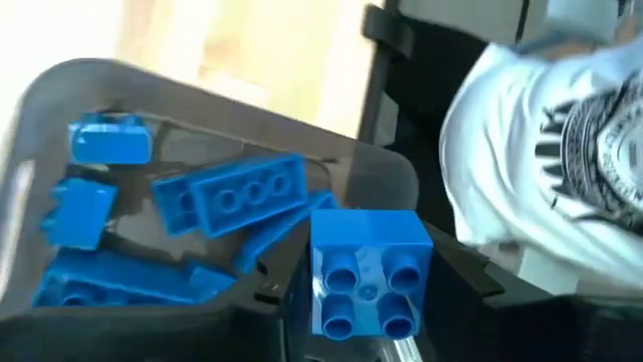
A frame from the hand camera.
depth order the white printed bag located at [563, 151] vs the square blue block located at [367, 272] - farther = white printed bag
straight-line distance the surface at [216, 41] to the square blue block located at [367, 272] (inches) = 7.4
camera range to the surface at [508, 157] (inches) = 22.5
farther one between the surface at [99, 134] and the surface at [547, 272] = surface at [547, 272]
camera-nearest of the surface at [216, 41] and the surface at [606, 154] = surface at [216, 41]
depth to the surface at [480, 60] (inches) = 26.8
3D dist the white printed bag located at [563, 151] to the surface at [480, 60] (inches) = 11.0
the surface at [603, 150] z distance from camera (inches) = 17.7
